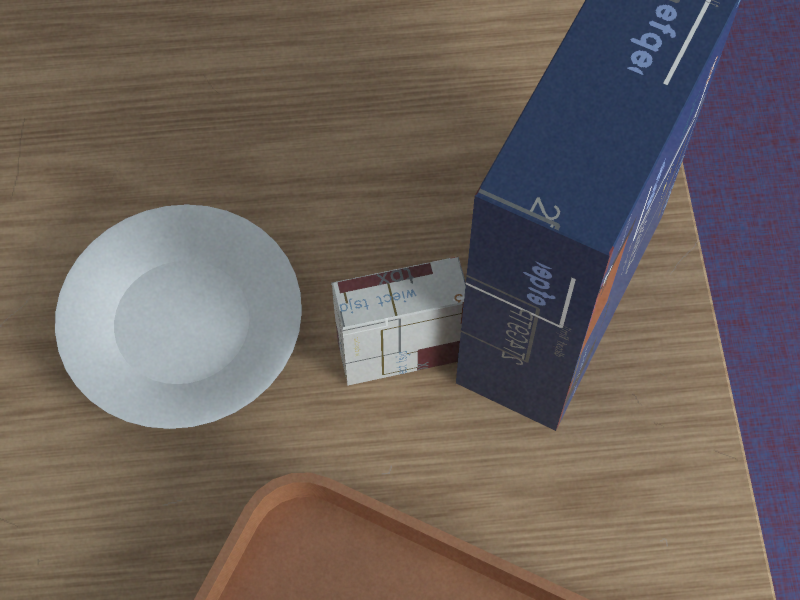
how far away is point x=498, y=289 from the camera in this shot
Use centimetres.

64.8 cm

Does the gap between the lens and point x=491, y=539 exceed 180 cm?

no

I want to know how far the plate at pixel x=178, y=316 is from the camera. Use centimetres.

79.3 cm

How far from the camera would you say the box at pixel x=581, y=195 is in centimetres?

58.1 cm

